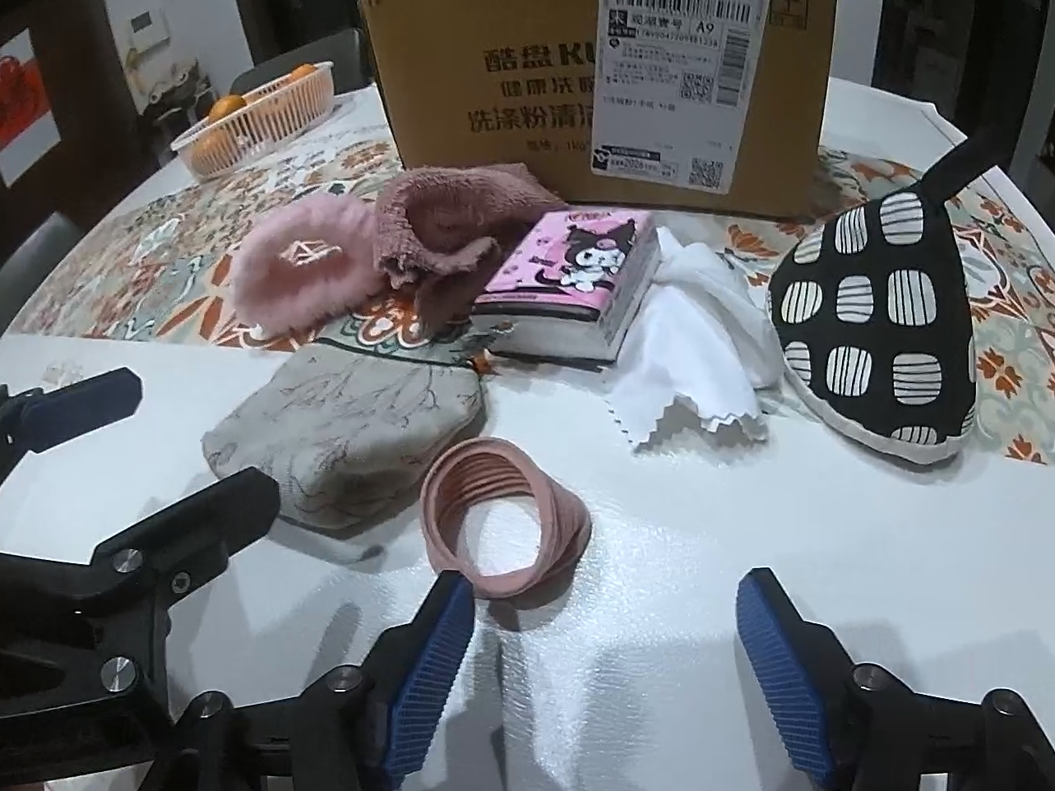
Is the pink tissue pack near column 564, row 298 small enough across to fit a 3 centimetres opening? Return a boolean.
false
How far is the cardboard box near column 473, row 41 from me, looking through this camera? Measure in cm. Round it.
18 centimetres
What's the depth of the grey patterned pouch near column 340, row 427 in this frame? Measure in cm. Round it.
15 centimetres
